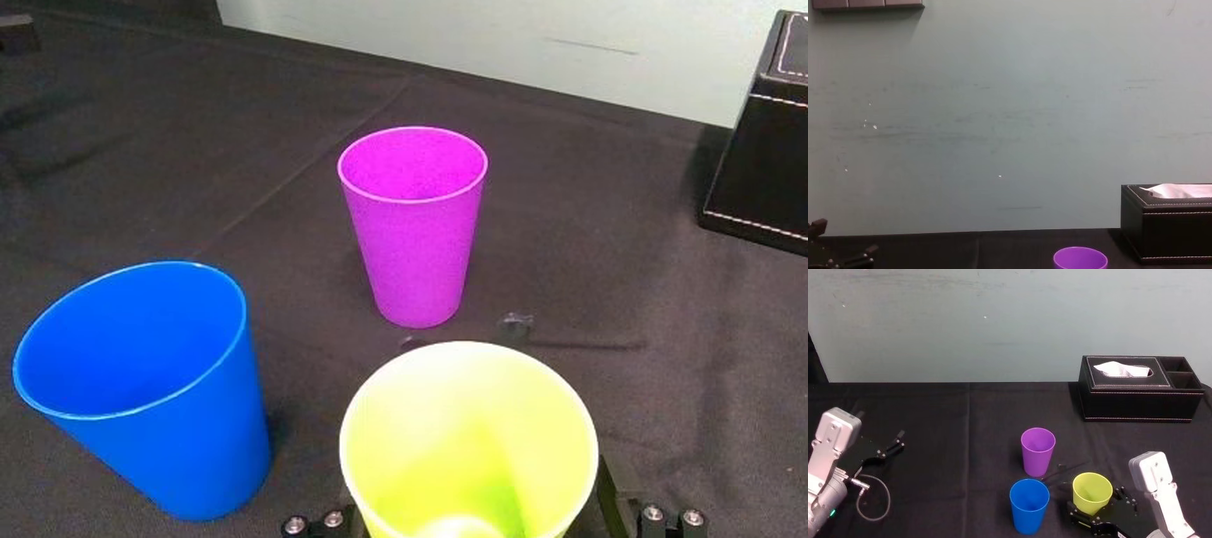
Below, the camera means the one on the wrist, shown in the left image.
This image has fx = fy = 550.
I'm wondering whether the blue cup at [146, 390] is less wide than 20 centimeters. yes
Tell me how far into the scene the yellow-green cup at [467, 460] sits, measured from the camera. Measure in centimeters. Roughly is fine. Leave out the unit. 18
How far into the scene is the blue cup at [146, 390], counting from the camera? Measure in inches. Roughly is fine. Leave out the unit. 8
